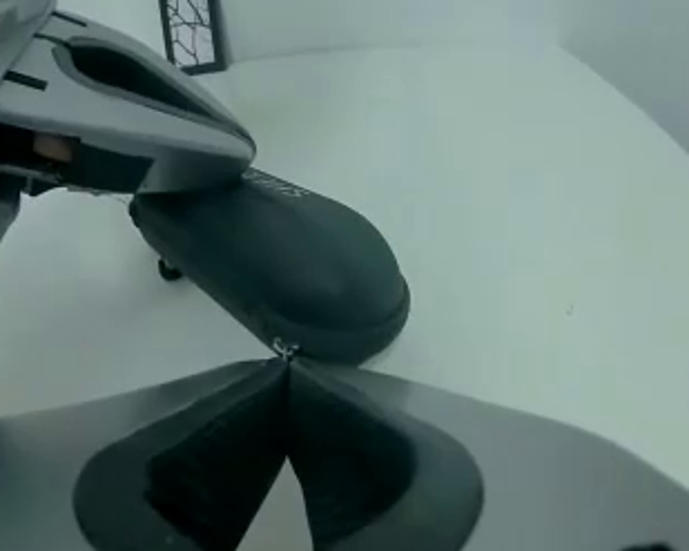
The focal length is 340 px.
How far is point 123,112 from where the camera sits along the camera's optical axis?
8.3 centimetres

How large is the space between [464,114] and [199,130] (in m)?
0.264

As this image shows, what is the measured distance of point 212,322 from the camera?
0.552 ft

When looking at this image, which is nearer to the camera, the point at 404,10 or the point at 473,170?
the point at 473,170

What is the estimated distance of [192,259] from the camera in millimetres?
124

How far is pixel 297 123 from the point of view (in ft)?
1.006

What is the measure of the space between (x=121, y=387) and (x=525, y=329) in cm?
19.4

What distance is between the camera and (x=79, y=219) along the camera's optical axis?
0.231 meters

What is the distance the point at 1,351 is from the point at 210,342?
144mm

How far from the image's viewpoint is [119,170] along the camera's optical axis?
0.298ft

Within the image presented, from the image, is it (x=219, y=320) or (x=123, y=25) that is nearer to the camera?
(x=219, y=320)

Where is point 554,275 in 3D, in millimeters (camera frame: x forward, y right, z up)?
(176, 114, -4)

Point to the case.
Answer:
(282,259)

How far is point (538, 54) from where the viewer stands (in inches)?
14.82

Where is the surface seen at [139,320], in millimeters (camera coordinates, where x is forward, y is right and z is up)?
(168, -111, -29)

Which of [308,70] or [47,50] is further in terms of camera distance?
[308,70]

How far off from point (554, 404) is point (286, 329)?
0.385 feet

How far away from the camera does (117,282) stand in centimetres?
18.7
